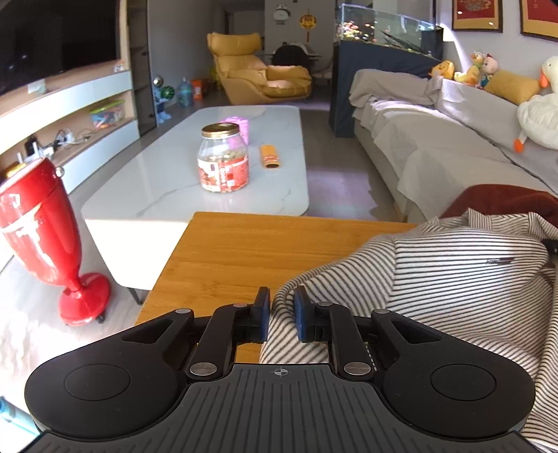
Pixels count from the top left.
Question: Determine whether the surface at [397, 204] is positioned farther from the camera than the surface at [385, 225].
Answer: Yes

Question: For the surface at [314, 59] and the surface at [172, 118], how much farther from the camera is the first? Round it.
Answer: 72 centimetres

Question: Depth estimate for the surface at [433, 123], please. Round it.
Answer: 107 centimetres

Question: Quick one: the surface at [134, 213] or the surface at [196, 68], which is farther out from the camera?
Answer: The surface at [196, 68]

